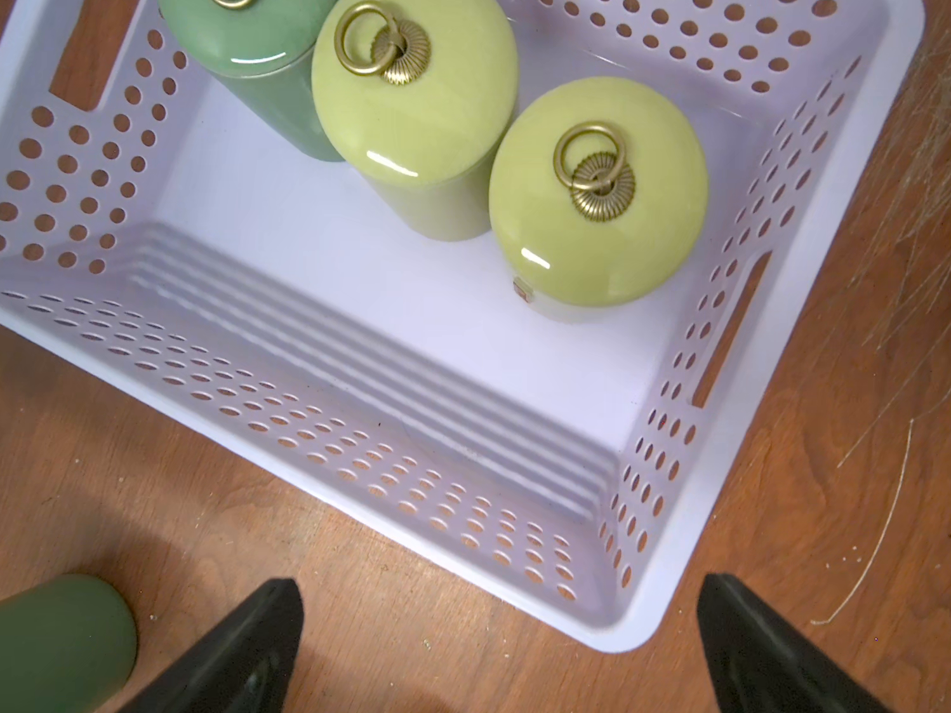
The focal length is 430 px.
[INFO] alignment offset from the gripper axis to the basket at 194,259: 7.3 inches to the left / 1.0 inches up
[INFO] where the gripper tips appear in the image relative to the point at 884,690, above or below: Above
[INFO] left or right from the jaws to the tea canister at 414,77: Left
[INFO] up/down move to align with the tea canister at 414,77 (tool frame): 4.1 inches up
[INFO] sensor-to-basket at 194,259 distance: 10.0 inches
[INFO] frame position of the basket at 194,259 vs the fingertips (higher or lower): Higher
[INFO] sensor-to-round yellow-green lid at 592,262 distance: 6.0 inches
